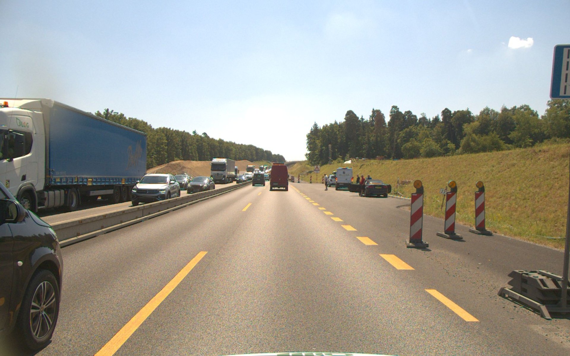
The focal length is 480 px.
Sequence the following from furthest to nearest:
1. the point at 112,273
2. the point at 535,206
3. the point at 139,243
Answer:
1. the point at 535,206
2. the point at 139,243
3. the point at 112,273

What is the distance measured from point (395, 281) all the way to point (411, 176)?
4078 cm

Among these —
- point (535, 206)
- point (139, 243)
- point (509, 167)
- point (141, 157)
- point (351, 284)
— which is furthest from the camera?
point (141, 157)

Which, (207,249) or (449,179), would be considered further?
(449,179)

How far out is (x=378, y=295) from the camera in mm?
6446

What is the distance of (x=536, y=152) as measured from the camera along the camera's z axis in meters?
26.7

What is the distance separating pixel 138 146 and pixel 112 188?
4.51m

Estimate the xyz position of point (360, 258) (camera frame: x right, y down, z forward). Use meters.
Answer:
(1.37, 1.53, 9.21)

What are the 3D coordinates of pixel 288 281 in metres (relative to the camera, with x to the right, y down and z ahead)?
(-0.02, 1.49, 7.05)

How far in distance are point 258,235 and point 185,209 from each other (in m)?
10.1

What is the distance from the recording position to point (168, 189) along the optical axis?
24.2 metres

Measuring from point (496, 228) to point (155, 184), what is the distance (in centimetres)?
1626

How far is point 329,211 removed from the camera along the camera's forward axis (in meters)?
21.4

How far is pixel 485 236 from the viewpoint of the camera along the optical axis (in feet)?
44.1

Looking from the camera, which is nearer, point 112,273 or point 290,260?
point 112,273

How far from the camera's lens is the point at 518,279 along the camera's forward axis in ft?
20.3

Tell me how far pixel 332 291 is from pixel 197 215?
498 inches

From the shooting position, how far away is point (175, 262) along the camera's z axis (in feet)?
27.8

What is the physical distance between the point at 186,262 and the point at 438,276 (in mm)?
4292

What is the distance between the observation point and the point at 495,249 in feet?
35.3

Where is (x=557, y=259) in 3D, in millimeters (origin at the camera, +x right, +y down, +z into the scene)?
(5259, 1584, 9394)

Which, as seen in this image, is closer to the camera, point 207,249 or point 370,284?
point 370,284

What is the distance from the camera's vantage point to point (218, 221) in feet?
53.4
